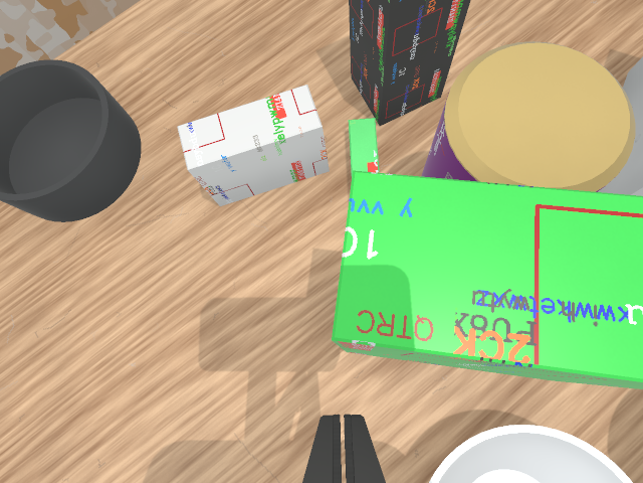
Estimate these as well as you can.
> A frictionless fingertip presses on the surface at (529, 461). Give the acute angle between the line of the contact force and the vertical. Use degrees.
53 deg.
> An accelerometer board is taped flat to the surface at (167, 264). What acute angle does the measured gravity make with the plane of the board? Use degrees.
90 deg.
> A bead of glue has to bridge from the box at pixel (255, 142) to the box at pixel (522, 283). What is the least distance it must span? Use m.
0.07 meters.
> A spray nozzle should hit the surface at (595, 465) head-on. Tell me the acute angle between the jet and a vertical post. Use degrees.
65 deg.
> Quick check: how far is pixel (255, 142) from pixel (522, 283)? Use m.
0.16 meters.
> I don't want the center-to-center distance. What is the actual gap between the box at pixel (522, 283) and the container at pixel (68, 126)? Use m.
0.17 meters.
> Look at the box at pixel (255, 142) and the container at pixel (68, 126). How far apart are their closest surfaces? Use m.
0.05 meters.
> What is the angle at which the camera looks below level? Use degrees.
74 deg.
